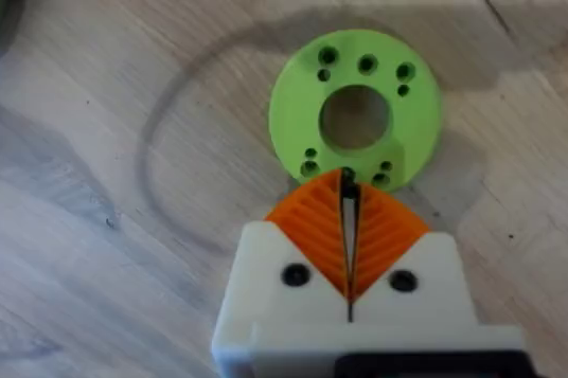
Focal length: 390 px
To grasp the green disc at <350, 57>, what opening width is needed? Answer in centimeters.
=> Somewhere near 8.5 centimeters.
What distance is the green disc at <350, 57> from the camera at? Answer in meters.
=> Approximately 0.185 meters.
